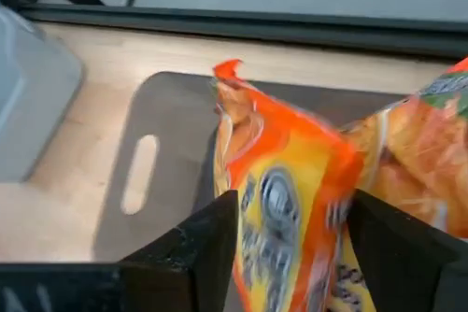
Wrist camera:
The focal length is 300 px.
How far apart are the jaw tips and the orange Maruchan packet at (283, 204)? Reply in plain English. approx 0.4 in
